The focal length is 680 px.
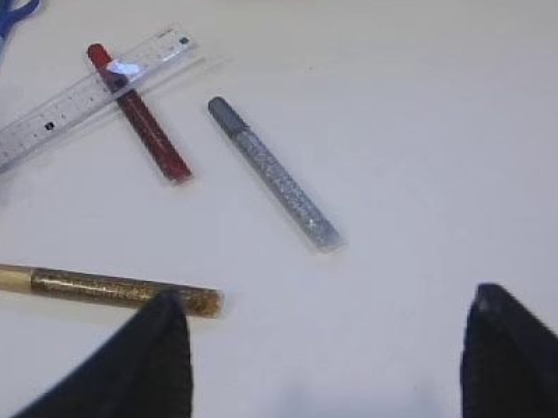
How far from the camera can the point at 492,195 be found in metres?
0.40

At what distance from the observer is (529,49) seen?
45.8 centimetres

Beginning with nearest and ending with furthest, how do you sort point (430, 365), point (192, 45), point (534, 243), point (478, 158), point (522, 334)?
point (522, 334)
point (430, 365)
point (534, 243)
point (478, 158)
point (192, 45)

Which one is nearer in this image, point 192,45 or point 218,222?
point 218,222

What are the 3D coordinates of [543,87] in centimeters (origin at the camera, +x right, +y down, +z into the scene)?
(17.4, -8.0, 43.9)

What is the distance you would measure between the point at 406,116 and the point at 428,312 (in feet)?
0.44

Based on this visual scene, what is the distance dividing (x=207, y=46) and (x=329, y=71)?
89 millimetres

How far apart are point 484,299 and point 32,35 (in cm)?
45.8

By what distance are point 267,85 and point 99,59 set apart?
4.41 inches

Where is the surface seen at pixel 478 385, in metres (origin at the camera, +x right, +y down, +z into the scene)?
(0.032, 0.028, 0.109)

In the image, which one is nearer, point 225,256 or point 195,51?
point 225,256

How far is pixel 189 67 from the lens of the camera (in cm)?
46.9

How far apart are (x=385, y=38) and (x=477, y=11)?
7.4cm

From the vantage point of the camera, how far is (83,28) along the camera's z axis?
0.50 m

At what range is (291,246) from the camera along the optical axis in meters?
0.39

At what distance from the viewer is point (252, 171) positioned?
417mm

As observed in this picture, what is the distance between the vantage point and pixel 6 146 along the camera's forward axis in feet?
1.42

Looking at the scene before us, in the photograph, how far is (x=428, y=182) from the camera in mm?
404

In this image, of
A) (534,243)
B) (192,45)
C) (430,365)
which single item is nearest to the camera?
(430,365)

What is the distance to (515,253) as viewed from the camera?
1.230 ft

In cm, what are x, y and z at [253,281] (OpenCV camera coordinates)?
(-1.3, 3.9, 37.6)

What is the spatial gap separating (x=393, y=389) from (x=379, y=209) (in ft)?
0.34

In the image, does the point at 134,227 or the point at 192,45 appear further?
the point at 192,45
